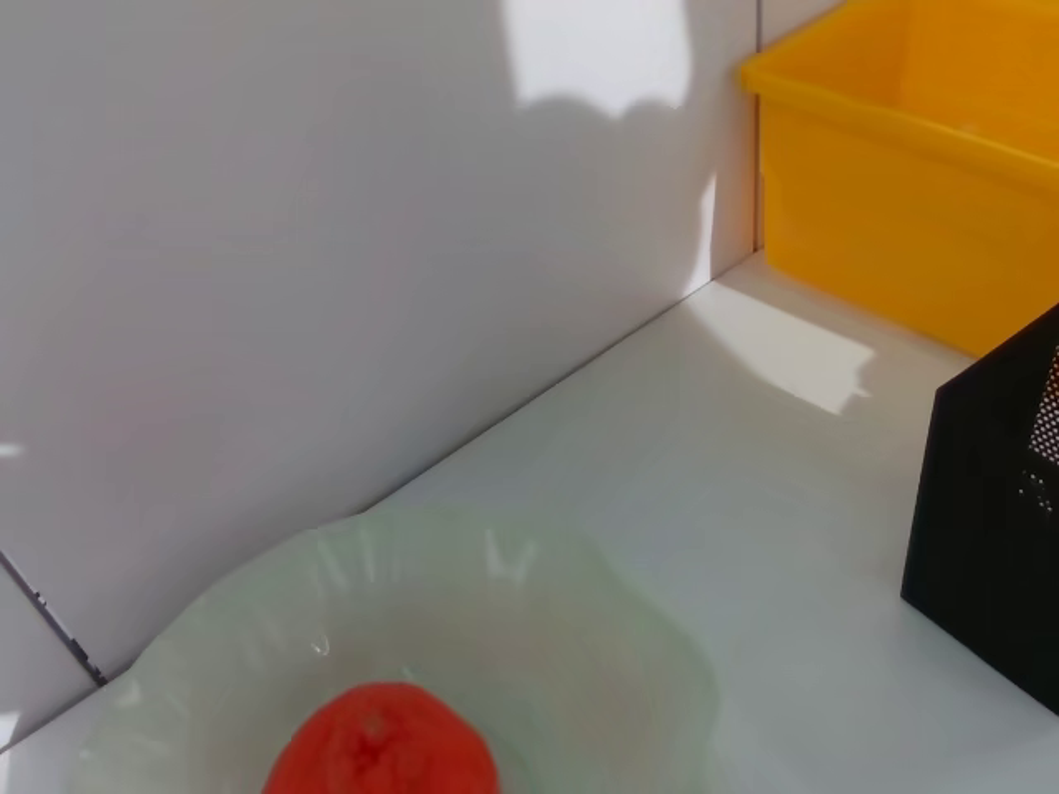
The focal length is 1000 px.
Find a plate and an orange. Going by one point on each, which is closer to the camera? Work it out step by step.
Plate: pixel (563, 597), depth: about 39.6 cm
Orange: pixel (383, 750), depth: about 30.6 cm
Comparison: 30.6 < 39.6
Answer: orange
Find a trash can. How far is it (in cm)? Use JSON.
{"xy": [927, 166], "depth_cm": 43.3}
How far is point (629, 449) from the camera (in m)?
0.477
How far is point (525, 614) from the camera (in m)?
0.398
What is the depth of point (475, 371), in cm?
47.7
